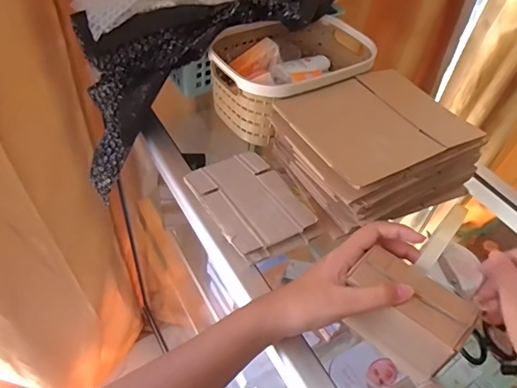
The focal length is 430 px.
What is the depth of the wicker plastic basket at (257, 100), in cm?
61.3
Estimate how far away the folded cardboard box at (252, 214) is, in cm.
50.0
